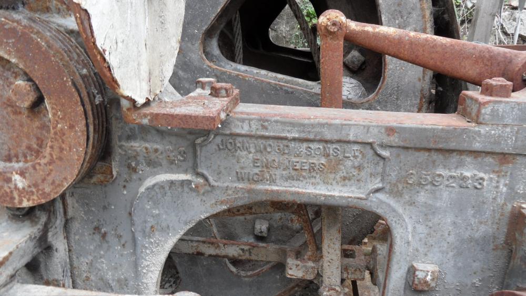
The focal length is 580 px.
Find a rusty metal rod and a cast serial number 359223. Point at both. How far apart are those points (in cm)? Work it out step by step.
Rusty metal rod: at (331, 57), depth: about 99.3 cm
Cast serial number 359223: at (446, 179), depth: about 89.6 cm
Gap across the image: about 26.4 cm
Depth gap = 99.3 - 89.6 = 9.7 cm
Distance = sqrt(gap across the image^2 + depth gap^2) = sqrt(26.4^2 + 9.7^2) = 28.1 cm
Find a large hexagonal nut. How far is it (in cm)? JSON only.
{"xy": [423, 276], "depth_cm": 93.5}
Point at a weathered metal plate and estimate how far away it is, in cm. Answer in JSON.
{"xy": [292, 165], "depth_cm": 92.1}
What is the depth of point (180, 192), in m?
0.959
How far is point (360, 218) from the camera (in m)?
1.243
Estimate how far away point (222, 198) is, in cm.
95.1
